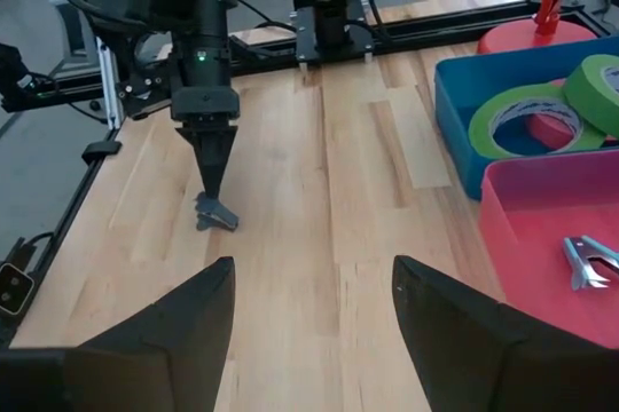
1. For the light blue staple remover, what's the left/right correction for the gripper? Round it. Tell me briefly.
0.25 m right, roughly.
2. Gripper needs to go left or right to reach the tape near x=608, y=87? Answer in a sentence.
I'd say right.
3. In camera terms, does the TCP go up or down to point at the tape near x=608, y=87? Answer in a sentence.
The answer is up.
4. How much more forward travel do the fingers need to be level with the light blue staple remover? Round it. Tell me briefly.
Something like 0.19 m.
